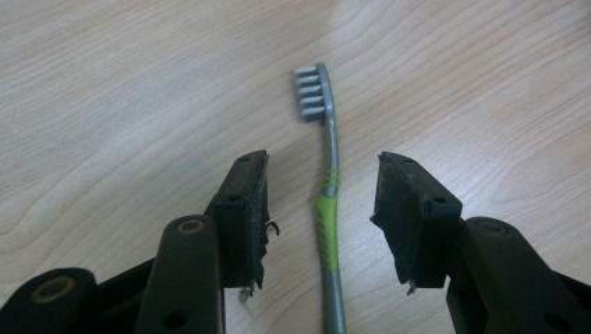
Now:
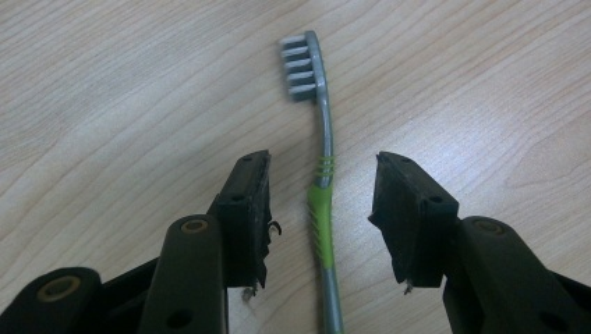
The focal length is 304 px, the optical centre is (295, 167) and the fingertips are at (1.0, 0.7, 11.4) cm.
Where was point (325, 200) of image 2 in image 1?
[331, 209]
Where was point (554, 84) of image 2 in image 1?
[530, 113]
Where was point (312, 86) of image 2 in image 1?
[322, 109]
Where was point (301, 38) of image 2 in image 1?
[313, 68]
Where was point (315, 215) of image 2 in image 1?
[322, 221]
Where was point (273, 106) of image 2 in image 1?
[287, 125]
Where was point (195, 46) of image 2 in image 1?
[222, 73]
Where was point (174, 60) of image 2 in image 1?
[203, 84]
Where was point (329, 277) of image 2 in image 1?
[334, 279]
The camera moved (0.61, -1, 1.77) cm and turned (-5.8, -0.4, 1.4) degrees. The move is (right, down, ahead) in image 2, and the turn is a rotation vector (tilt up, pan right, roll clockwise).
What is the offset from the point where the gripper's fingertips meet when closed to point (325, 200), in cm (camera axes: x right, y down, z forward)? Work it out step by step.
Same point in image 1: (331, 209)
Lens distortion: small
Corrected for the turn = (331, 209) rotated by (5.8, 0.4, -1.4) degrees = (333, 177)
Disparity in y = 177 - 200 = -23 px
Pixels from centre = 177 - 167 = 10 px
Depth = (focal length × move down - pixels from centre × move ahead) / disparity = (304 × (-1) - 10 × 1.77) / (-23) = (-304 - 17.7) / (-23) = -321.7 / (-23) = 14.0 cm
Right of the camera = (x - centre x) × depth / focal length = (325 - 295) × 14.0 / 304 = 1.4 cm
Down from the camera = (y - centre y) × depth / focal length = (200 - 167) × 14.0 / 304 = 1.5 cm
Offset = (right, down, depth) - fingertips = (1.4, 1.5, 14.0) - (1.0, 0.7, 11.4) = (0.4, 0.8, 2.6) cm
Is that point where the fingertips would close? no
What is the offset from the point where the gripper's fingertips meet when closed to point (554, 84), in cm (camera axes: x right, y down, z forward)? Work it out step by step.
Same point in image 1: (530, 113)
Lens distortion: small
Corrected for the turn = (530, 113) rotated by (5.8, 0.4, -1.4) degrees = (537, 74)
Disparity in x = 537 - 554 = -17 px
Pixels from centre = 537 - 295 = 242 px
Depth = (focal length × move right - pixels from centre × move ahead) / disparity = (304 × 0.61 - 242 × 1.77) / (-17) = (185.44 - 428.34) / (-17) = -242.9 / (-17) = 14.3 cm
Right of the camera ≈ 12.3 cm
Down from the camera ≈ -4.0 cm
Offset = (right, down, depth) - fingertips = (12.3, -4.0, 14.3) - (1.0, 0.7, 11.4) = (11.3, -4.7, 2.9) cm
Is that point where the fingertips would close? no
